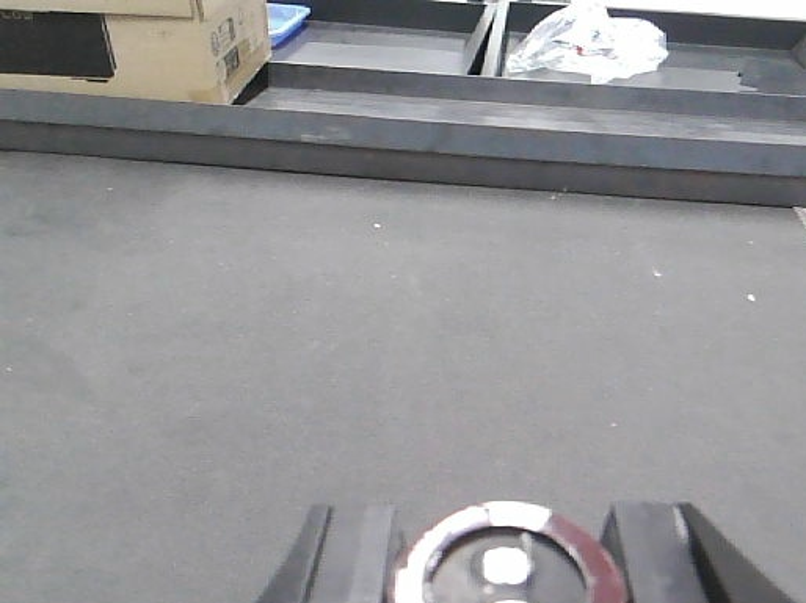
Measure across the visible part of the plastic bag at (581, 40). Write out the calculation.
Real size ~ 27.1 cm
Edges: (528, 35), (666, 48)
Apparent size = sqrt((666 - 528)**2 + (48 - 35)**2) = 139 px
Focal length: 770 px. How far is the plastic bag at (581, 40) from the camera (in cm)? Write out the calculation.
Depth = focal length * real size / apparent size = 770 * 27.1 / 139 = 150.1 cm
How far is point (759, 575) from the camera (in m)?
0.095
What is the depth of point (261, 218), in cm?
83.0
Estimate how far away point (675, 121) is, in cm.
107.3
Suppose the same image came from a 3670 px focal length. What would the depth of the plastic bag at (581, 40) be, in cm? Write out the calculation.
Depth = focal length * real size / apparent size = 3670 * 27.1 / 139 = 715.5 cm
